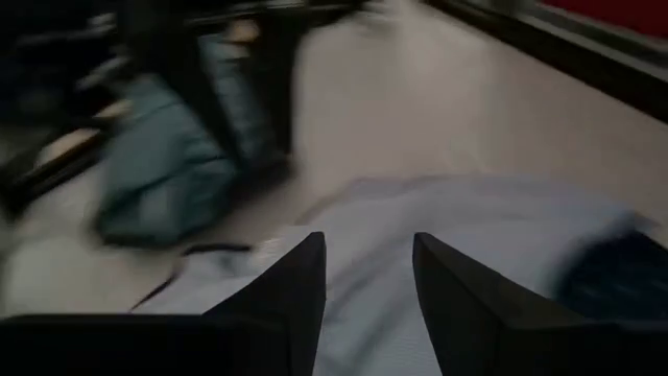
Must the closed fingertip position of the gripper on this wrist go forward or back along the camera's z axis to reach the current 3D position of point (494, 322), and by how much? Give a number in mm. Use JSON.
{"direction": "back", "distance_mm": 48}

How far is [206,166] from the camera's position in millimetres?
333

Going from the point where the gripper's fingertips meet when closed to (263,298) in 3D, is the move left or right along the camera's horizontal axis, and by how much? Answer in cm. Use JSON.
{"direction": "left", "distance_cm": 2.4}

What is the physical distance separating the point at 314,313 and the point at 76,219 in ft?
1.78

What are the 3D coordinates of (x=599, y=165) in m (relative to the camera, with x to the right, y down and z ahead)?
(0.230, -0.021, 0.290)

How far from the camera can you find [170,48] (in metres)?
0.16

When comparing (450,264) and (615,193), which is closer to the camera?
(450,264)

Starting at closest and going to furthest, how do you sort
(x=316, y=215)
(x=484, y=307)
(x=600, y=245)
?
(x=484, y=307) < (x=600, y=245) < (x=316, y=215)

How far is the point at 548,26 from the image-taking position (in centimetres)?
37.2

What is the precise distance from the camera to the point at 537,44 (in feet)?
1.26

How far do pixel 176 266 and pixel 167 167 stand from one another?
11.9 cm

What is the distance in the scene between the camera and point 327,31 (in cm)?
57.6

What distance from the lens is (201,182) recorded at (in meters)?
0.34

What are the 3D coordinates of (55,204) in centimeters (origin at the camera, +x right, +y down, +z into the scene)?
(-44.1, 2.3, 52.8)

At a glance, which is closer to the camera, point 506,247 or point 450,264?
point 450,264

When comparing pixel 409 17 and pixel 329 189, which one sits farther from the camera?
pixel 409 17

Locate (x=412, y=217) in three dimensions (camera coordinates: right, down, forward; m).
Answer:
(0.074, 0.027, 0.321)

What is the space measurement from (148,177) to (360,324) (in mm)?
247

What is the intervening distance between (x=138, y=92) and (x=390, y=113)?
321 millimetres

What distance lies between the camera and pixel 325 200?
1.209 feet

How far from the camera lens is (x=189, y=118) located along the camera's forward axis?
13.90 inches

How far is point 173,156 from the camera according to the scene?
1.100ft

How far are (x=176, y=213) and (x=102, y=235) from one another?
94 mm

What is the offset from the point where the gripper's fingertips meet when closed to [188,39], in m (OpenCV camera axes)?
(-0.082, -0.092, 0.055)

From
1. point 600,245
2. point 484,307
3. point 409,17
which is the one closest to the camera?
point 484,307

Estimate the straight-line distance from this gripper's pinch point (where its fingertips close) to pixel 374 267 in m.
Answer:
0.20

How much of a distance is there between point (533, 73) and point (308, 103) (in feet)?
0.92
